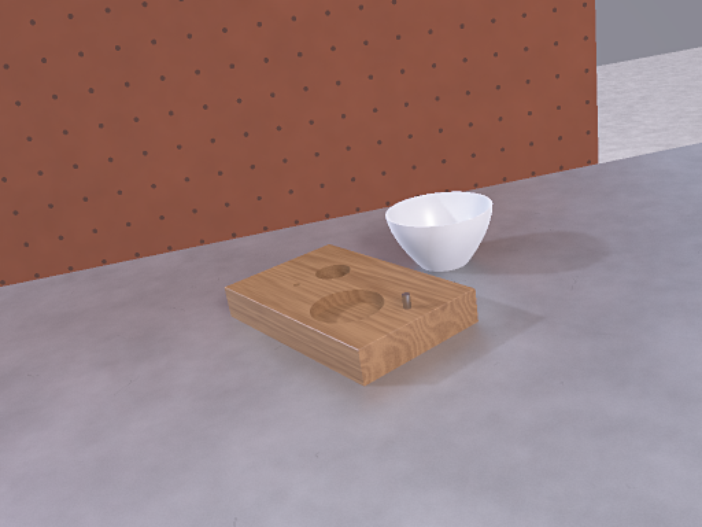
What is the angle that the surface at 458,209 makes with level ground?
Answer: 70°
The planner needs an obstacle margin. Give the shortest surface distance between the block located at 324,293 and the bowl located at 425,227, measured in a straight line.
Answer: 2.5 cm
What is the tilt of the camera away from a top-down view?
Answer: 69°
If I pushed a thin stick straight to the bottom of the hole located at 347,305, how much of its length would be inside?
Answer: 1.0 cm
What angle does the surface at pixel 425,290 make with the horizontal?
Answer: 0°
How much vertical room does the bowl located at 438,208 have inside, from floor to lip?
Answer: 4.1 cm
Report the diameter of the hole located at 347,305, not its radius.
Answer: 5.0 cm
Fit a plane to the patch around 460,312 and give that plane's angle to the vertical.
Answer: 0°
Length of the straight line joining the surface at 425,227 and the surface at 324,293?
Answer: 9.3 cm
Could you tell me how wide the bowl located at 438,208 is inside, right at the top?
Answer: 8.1 cm
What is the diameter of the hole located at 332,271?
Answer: 2.7 cm
